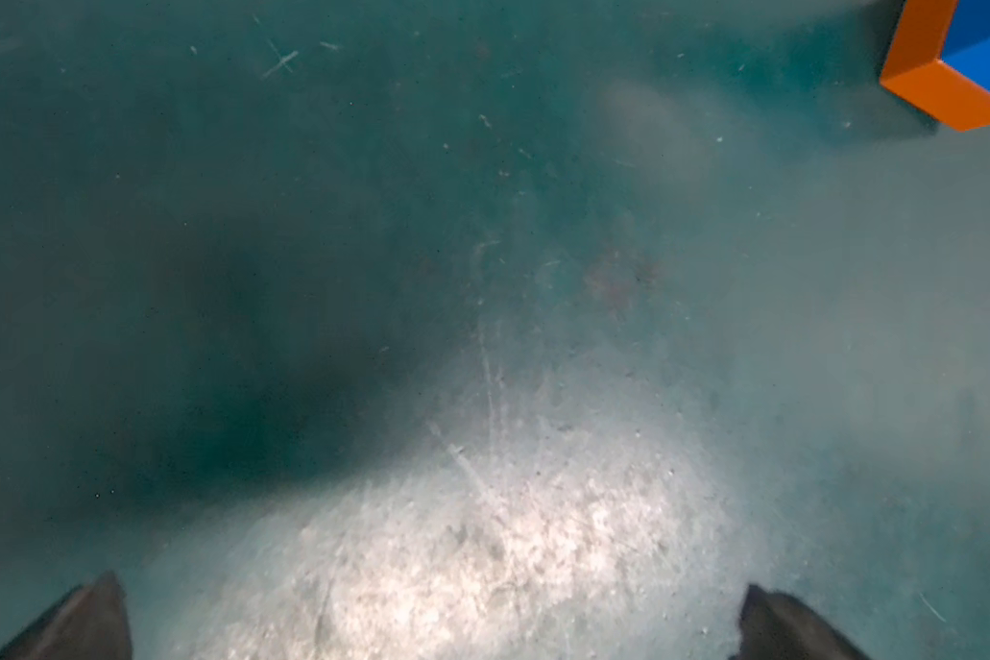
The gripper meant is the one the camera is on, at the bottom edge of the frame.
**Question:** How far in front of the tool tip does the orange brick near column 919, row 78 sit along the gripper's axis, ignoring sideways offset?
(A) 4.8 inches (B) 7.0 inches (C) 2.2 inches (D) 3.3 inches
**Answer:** A

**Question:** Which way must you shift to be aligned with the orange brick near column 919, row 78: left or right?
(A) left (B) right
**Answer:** B

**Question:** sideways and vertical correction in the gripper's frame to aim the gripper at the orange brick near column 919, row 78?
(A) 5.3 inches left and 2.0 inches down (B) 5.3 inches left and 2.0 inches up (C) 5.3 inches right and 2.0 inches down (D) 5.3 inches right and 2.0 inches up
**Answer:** D

